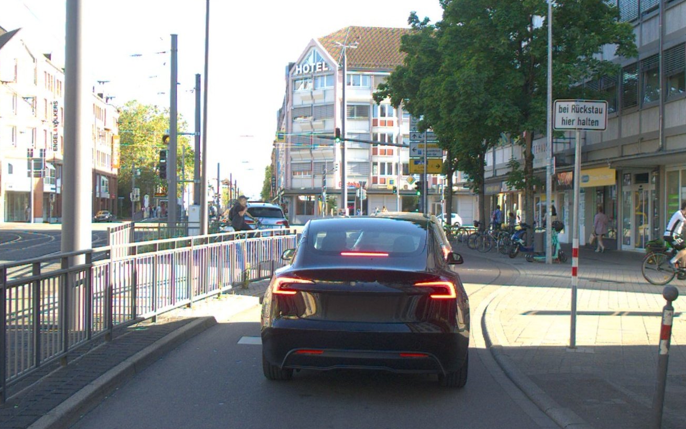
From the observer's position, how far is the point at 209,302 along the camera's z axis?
12223 mm

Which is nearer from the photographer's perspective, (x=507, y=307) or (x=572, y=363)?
(x=572, y=363)

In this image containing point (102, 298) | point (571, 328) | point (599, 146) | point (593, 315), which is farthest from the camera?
point (599, 146)

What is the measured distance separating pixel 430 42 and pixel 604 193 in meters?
9.72

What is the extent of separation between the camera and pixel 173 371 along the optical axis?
25.8 feet

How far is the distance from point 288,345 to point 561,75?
2191cm

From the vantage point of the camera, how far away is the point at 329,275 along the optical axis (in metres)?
6.88

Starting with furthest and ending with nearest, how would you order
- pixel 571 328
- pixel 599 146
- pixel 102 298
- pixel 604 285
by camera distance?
pixel 599 146 > pixel 604 285 > pixel 571 328 > pixel 102 298

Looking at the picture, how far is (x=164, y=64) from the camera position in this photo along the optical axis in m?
27.5

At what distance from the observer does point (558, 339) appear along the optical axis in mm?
10189

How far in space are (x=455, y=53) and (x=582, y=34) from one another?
16.2ft

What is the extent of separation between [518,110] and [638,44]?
24.0 feet

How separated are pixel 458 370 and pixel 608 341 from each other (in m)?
3.47

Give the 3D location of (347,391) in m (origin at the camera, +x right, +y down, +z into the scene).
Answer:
(0.03, 1.38, 6.95)

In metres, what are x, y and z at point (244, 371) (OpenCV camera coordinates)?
(-0.93, 1.42, 7.97)

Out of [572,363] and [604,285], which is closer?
[572,363]

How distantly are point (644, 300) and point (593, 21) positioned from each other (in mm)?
16651

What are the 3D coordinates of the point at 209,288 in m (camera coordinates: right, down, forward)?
(-1.95, 1.02, 12.29)

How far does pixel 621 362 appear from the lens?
8.63 meters

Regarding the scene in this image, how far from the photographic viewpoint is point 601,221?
3234 cm

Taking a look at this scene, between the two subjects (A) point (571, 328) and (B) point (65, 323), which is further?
(A) point (571, 328)

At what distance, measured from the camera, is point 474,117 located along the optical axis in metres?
28.3

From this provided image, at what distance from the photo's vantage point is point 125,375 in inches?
284
